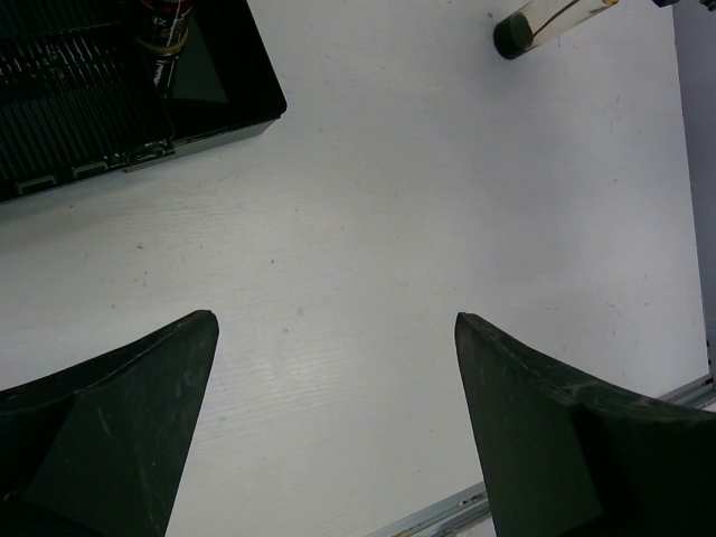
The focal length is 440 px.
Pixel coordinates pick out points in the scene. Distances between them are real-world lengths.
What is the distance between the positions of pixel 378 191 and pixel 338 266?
79 mm

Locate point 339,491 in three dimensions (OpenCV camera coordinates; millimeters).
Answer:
(-8, 183, 365)

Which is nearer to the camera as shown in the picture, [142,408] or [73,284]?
[142,408]

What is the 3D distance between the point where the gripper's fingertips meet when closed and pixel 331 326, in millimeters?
219

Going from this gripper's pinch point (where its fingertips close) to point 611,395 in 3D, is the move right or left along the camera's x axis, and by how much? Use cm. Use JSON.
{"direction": "right", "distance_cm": 5.3}

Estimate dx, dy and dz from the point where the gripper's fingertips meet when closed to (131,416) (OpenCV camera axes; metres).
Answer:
(-0.042, 0.015, -0.055)

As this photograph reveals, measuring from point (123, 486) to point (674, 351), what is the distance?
2.418 feet

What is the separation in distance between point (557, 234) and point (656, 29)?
14.99 inches

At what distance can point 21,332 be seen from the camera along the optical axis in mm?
267

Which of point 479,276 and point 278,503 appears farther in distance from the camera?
point 479,276

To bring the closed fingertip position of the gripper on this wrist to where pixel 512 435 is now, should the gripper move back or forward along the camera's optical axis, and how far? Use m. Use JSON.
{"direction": "back", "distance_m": 0.052}

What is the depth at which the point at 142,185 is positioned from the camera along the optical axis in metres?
0.30

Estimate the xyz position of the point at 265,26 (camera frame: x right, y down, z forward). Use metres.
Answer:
(-0.067, -0.196, 0.346)

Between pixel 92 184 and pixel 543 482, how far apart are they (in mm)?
306

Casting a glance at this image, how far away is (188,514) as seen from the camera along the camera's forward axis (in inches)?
12.15

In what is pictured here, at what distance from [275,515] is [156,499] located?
267mm

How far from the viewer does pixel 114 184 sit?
0.29 m

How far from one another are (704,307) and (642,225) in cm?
19.9

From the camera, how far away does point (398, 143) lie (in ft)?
1.33

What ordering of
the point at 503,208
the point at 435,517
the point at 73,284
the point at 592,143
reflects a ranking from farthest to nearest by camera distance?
1. the point at 592,143
2. the point at 503,208
3. the point at 435,517
4. the point at 73,284

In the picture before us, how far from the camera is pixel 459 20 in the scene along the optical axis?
0.44 meters

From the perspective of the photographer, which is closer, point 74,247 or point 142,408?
point 142,408

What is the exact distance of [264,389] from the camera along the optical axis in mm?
338

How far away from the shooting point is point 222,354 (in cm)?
32.3

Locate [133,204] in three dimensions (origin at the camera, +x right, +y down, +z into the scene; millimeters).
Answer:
(-147, -47, 298)

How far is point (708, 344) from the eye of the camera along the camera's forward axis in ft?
2.20

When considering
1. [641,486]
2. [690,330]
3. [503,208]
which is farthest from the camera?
[690,330]
